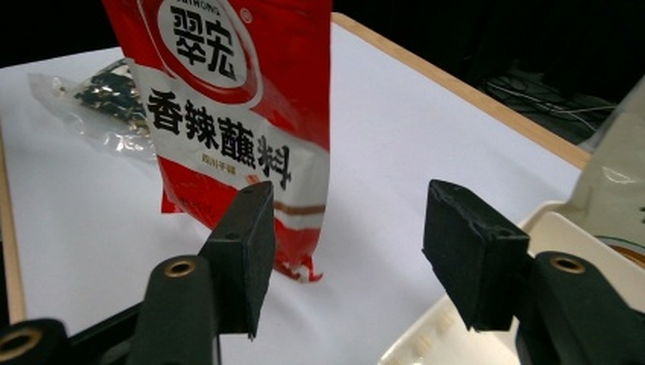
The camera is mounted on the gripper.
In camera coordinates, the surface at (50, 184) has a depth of 31 centimetres.
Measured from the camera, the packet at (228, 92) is 16 centimetres away.
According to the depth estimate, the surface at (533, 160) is 38 centimetres from the camera.
